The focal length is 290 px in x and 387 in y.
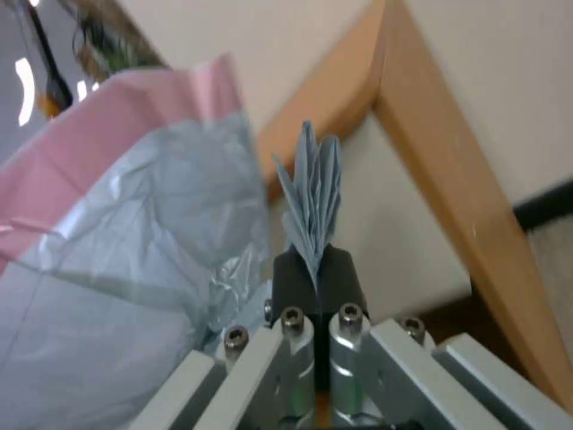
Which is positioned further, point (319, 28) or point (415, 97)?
point (319, 28)

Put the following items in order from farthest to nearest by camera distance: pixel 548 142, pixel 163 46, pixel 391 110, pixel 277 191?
pixel 163 46 > pixel 548 142 > pixel 277 191 > pixel 391 110

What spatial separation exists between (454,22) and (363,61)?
0.332 m

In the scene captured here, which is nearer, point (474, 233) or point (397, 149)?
point (397, 149)

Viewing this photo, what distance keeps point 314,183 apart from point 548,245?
593 millimetres

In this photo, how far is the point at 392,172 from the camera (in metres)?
0.238

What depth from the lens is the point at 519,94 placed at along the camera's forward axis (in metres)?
0.483

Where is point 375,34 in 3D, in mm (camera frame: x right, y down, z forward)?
(86, -133, 279)

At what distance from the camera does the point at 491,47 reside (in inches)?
18.25

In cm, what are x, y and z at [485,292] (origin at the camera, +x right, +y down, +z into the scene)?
(18.7, 5.1, 27.3)

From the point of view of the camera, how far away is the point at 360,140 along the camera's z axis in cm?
23.0

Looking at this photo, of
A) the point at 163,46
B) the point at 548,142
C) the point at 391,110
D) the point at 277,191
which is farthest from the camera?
the point at 163,46

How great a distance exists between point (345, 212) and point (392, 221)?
0.041 meters

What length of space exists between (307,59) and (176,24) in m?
0.284

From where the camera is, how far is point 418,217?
25.0 centimetres

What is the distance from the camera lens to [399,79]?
27.0 centimetres

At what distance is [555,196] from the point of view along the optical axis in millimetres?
534

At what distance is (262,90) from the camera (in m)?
0.617

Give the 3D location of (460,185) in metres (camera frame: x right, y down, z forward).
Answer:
(0.183, -0.027, 0.306)

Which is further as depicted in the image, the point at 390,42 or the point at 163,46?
the point at 163,46

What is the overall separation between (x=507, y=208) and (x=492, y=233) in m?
0.239

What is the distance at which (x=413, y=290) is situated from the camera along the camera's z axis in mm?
291

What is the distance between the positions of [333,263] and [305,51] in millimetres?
497
